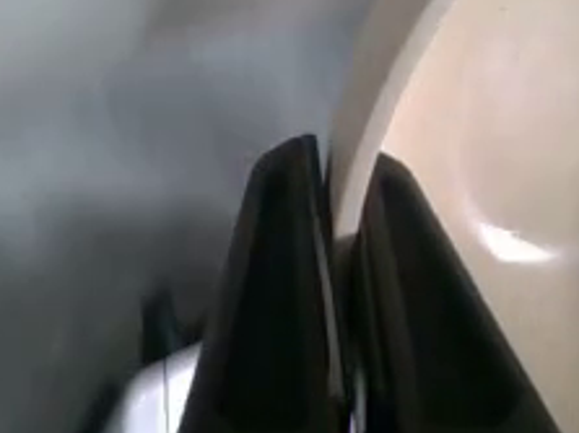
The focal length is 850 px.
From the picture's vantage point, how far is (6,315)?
73.8 centimetres

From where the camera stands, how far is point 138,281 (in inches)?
31.13

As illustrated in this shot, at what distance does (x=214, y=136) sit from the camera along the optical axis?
835 mm

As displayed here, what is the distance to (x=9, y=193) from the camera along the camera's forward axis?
29.47 inches

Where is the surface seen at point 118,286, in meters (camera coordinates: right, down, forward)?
(-0.159, 0.065, 0.782)

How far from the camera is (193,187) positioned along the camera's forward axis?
0.82m

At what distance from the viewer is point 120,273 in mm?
784

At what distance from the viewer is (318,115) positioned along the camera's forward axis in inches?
34.69

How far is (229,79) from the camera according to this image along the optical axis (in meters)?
0.85

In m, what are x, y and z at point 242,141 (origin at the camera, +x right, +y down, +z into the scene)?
(-0.048, -0.075, 0.846)

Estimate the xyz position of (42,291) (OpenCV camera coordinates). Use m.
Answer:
(-0.221, 0.067, 0.753)

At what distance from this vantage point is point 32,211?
75.6 cm

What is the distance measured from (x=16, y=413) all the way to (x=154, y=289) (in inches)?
6.46
